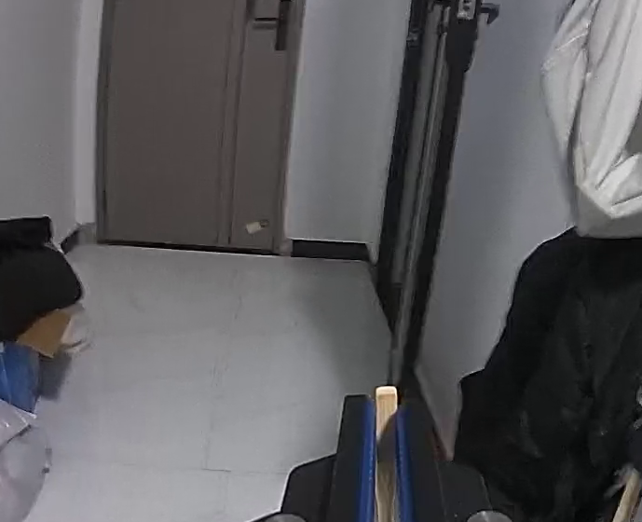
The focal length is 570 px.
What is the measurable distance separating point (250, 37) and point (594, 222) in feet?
6.873

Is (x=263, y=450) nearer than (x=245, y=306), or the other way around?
(x=263, y=450)

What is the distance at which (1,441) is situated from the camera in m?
1.002

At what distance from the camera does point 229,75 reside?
2.304 meters

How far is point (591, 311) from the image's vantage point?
469mm

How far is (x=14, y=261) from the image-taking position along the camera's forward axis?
1189mm

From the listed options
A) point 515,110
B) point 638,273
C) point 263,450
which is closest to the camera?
point 638,273

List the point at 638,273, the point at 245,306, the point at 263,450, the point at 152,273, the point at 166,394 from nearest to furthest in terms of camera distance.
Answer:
the point at 638,273
the point at 263,450
the point at 166,394
the point at 245,306
the point at 152,273

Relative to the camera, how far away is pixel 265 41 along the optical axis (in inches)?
89.03

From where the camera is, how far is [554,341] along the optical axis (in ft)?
1.589

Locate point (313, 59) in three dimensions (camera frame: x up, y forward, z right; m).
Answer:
(0.838, 2.293, -0.042)

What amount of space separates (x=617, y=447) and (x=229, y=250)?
222.7cm

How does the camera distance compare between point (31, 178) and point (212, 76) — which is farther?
point (212, 76)

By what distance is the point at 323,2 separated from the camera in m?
2.211

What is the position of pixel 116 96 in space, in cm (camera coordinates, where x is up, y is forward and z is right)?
(70.7, 230.7, -89.1)

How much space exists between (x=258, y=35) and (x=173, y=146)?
1.944 feet

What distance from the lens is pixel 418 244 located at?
1015mm

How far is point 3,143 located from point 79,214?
823 millimetres

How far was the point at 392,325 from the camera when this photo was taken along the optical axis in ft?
6.457

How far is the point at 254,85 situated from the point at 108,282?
998 mm

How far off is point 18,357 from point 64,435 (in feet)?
0.726

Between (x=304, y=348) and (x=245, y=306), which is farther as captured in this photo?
(x=245, y=306)

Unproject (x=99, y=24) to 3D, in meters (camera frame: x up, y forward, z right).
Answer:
(0.986, 2.145, -0.948)
